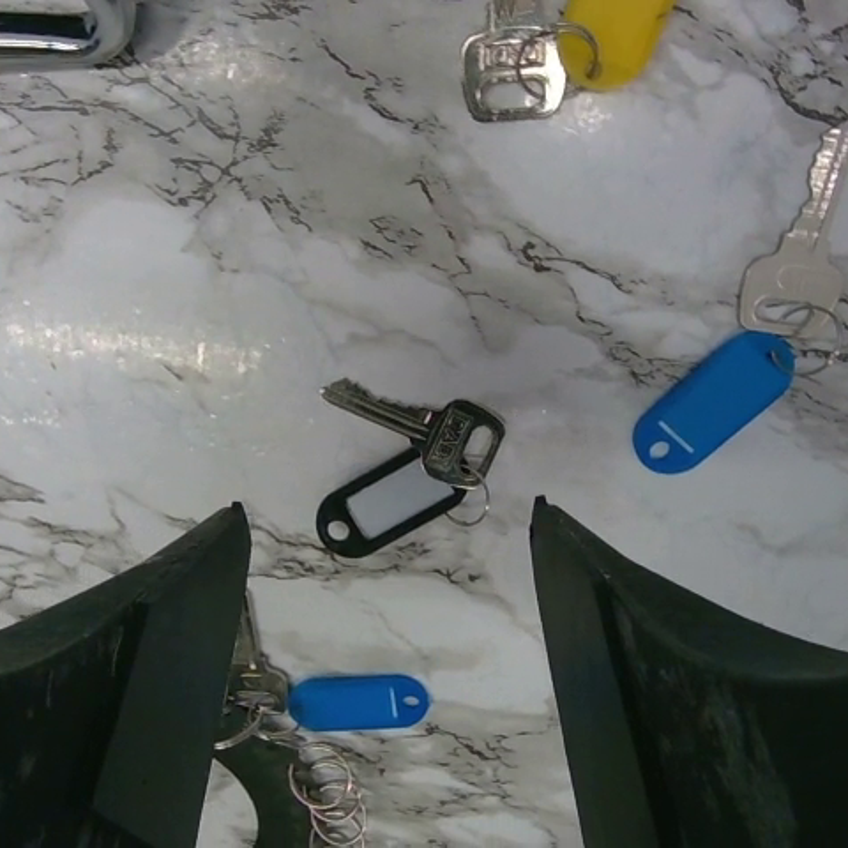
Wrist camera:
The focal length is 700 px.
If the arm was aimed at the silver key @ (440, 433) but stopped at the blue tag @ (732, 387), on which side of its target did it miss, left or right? right
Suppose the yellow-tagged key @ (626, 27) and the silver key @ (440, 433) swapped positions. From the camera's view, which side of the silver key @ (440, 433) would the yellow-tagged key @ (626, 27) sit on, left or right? left
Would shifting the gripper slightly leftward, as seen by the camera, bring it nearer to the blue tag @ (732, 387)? no
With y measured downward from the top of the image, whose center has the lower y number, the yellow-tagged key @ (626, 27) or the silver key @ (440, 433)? the yellow-tagged key
